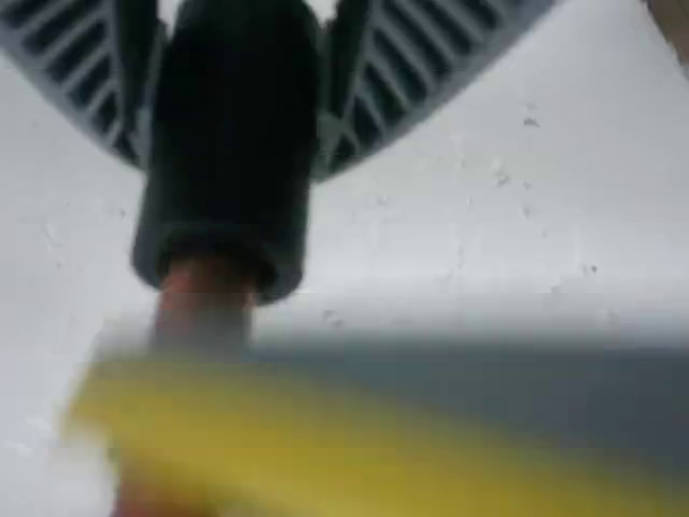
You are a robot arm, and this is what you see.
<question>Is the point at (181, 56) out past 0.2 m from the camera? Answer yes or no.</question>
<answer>No.</answer>
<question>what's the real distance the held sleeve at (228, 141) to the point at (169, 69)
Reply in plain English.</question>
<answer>The distance is about 0.025 m.</answer>
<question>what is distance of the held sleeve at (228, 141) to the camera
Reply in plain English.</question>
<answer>Maybe 0.096 m.</answer>
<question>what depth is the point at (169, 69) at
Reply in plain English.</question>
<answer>Its depth is about 0.106 m.</answer>
